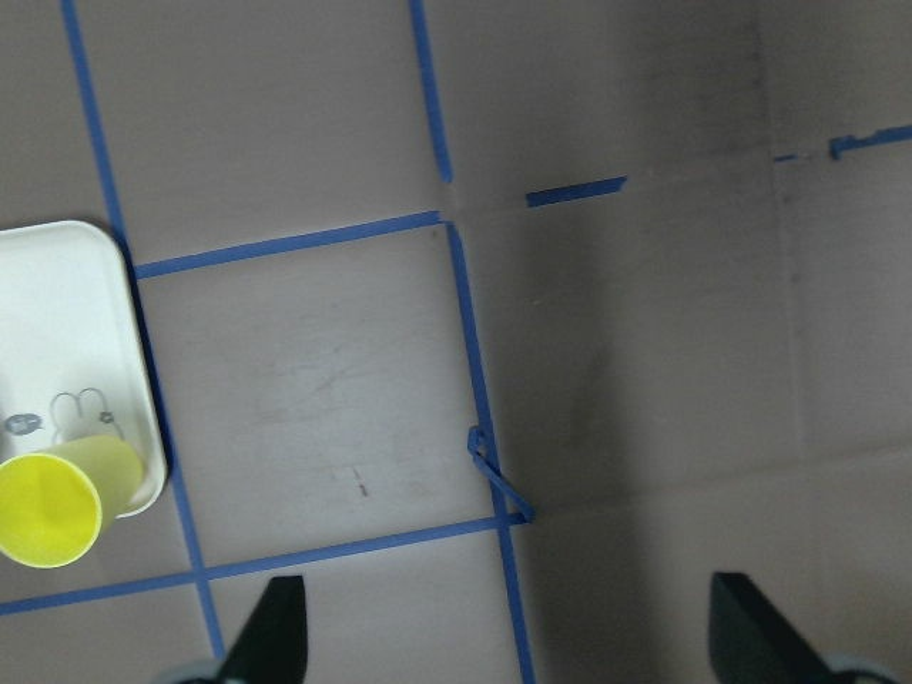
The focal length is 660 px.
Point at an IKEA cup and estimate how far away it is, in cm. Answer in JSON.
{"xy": [64, 492], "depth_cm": 46.4}
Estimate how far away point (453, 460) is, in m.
0.503
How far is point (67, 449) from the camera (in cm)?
45.0
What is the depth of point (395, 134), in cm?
46.8
